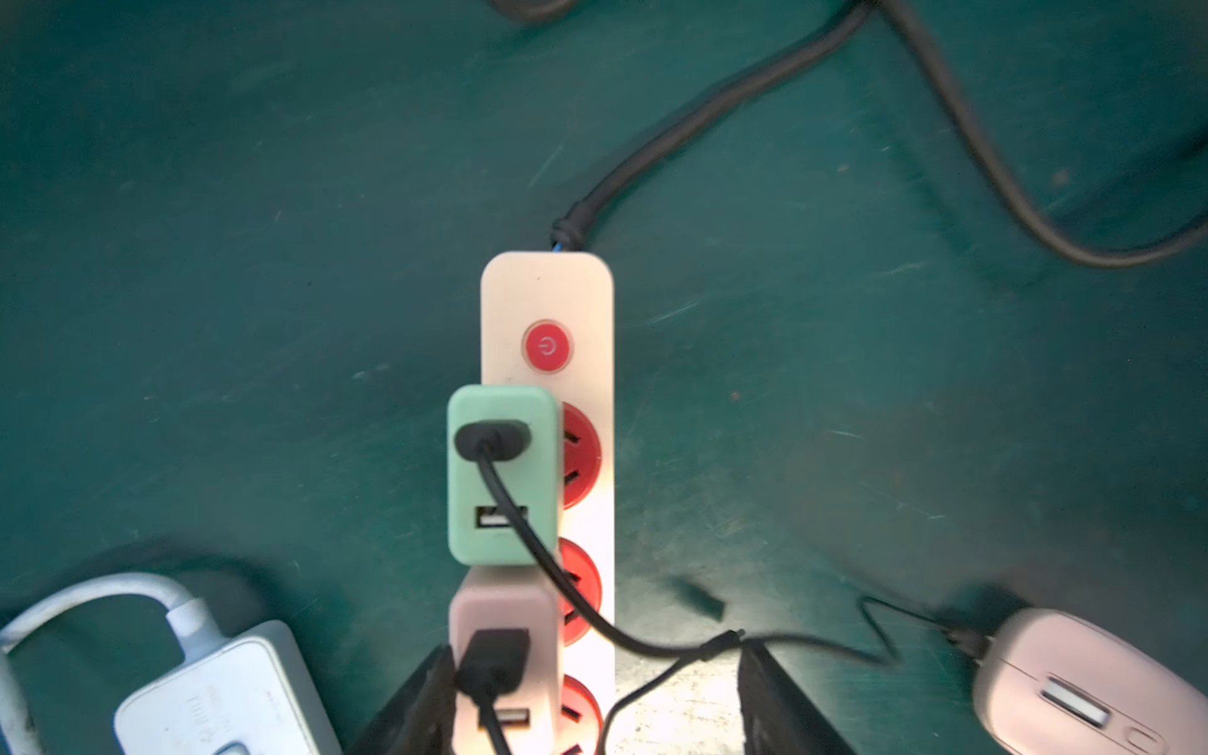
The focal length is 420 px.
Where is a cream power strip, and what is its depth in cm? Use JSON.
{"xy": [548, 294], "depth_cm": 14.6}
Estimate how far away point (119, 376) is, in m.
0.167
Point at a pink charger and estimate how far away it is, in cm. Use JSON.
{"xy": [504, 608], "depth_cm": 9.7}
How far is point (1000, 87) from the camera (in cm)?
17.9
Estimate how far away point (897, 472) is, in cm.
18.0
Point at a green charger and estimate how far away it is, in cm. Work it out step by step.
Location: (504, 473)
Endpoints: (446, 475), (562, 474)
Size in pixels = √((562 - 446)² + (475 - 474)²) = 116 px
True size ≈ 2.7 cm
Depth = focal length × true size / size in pixels = 420 × 2.7 / 116 = 9.8 cm
